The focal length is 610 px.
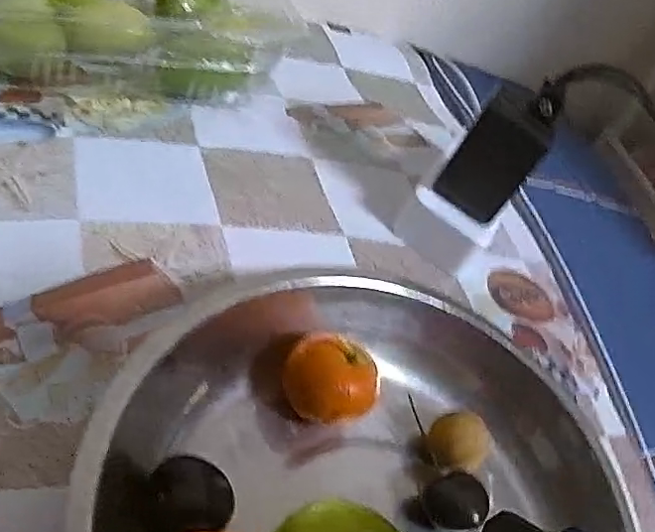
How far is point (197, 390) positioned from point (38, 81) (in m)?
0.22

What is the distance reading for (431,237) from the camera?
1.099ft

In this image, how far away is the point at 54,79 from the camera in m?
0.32

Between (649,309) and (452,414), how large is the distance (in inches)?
10.99

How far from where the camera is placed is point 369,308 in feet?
0.85

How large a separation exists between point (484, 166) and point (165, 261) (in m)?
0.17

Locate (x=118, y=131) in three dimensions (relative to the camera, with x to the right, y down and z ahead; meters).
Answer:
(-0.107, -0.077, 0.311)

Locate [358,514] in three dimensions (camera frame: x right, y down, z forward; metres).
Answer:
(0.012, 0.078, 0.183)

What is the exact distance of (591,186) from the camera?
531 millimetres

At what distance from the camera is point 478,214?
328mm

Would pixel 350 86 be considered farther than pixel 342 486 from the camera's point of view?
Yes

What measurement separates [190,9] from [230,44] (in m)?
0.09

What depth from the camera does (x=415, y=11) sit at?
1.732 feet

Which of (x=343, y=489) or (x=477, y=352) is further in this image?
(x=477, y=352)

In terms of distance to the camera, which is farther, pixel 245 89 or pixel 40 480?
pixel 245 89

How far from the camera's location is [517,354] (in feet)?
0.89

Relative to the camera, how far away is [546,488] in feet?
0.85
